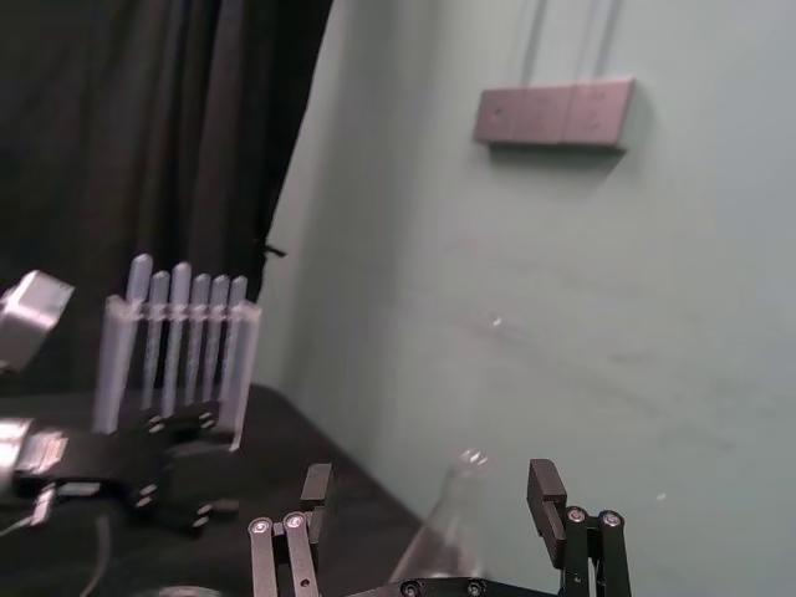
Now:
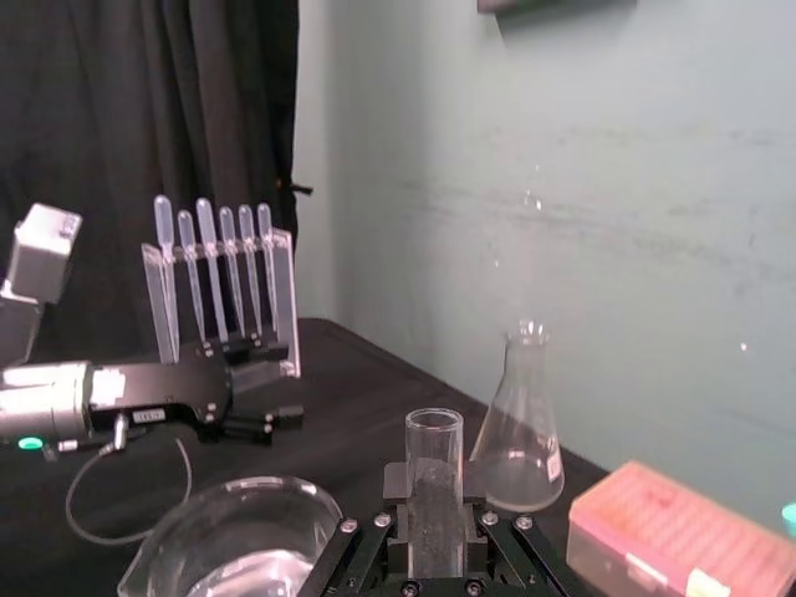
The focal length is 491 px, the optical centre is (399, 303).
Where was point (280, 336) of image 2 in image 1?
[226, 406]
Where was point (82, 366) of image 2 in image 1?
[25, 425]
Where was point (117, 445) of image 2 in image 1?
[39, 519]
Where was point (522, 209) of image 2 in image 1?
[481, 322]
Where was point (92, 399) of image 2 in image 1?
[25, 461]
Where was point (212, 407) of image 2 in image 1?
[148, 490]
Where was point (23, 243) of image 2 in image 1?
[11, 309]
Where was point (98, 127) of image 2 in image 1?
[88, 153]
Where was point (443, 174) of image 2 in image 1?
[414, 271]
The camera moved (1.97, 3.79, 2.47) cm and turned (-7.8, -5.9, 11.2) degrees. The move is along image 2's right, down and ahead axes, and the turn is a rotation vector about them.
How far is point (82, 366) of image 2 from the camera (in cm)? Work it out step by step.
Match in image 1: (25, 425)
Lens distortion: small
With the camera's turn undone = (25, 425) rotated by (7.8, 5.9, -11.2) degrees = (130, 409)
Shift in x = 130 - 82 = 48 px
Pixels from centre = 130 - 399 = -269 px
Depth = (focal length × move right - pixels from centre × move ahead) / shift = (491 × 1.97 - (-269) × 2.47) / 48 = (967.27 - (-664.43)) / 48 = 1631.7 / 48 = 34.0 cm
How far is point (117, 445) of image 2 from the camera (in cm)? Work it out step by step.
Match in image 1: (39, 519)
Lens distortion: small
With the camera's turn undone = (39, 519) rotated by (7.8, 5.9, -11.2) degrees = (164, 486)
Shift in x = 164 - 117 = 47 px
Pixels from centre = 164 - 399 = -235 px
Depth = (focal length × move right - pixels from centre × move ahead) / shift = (491 × 1.97 - (-235) × 2.47) / 47 = (967.27 - (-580.45)) / 47 = 1547.72 / 47 = 32.9 cm
